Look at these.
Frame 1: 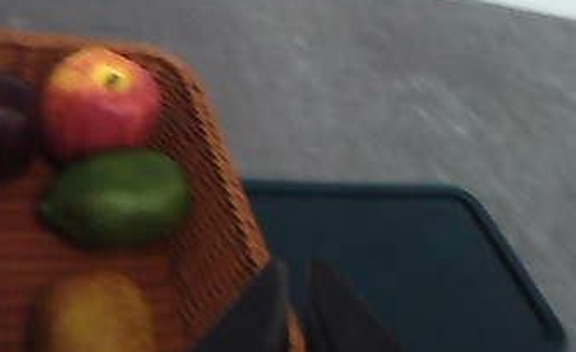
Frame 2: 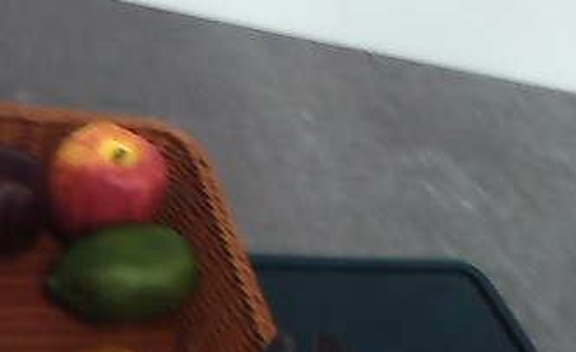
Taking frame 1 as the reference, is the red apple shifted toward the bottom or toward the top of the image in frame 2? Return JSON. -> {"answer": "toward the bottom"}
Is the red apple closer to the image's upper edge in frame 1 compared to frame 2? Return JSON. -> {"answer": "yes"}
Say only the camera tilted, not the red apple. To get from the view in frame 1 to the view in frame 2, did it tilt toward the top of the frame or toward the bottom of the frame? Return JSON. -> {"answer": "toward the top of the frame"}
